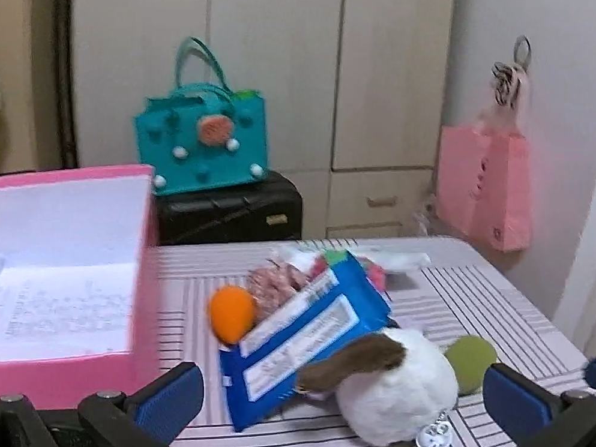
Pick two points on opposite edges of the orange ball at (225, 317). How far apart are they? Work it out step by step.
True span ≈ 4.5 cm
Edge pixels: (211, 332), (250, 293)
Span in pixels = √((250 − 211)² + (332 − 293)²) = 55 px
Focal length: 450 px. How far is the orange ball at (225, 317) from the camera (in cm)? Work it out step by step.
Distance = focal length × true span / span in pixels = 450 × 4.5 / 55 = 36.8 cm
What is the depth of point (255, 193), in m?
1.039
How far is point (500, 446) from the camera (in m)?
0.282
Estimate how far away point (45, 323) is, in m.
0.341
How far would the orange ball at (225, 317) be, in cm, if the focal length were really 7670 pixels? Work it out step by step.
Distance = focal length × true span / span in pixels = 7670 × 4.5 / 55 = 627.5 cm
